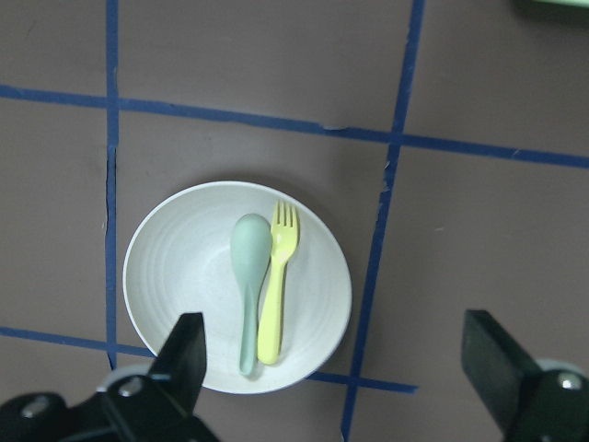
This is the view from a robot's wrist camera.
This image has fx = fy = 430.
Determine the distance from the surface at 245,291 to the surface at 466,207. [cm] 20.7 centimeters.
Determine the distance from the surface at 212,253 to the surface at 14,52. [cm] 23.2 centimeters.
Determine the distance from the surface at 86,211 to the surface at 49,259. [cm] 6.3 centimeters.
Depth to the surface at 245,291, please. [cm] 38.6 centimeters.
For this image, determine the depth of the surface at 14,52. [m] 0.352 meters.
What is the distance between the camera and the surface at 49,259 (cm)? 40.1 centimeters.
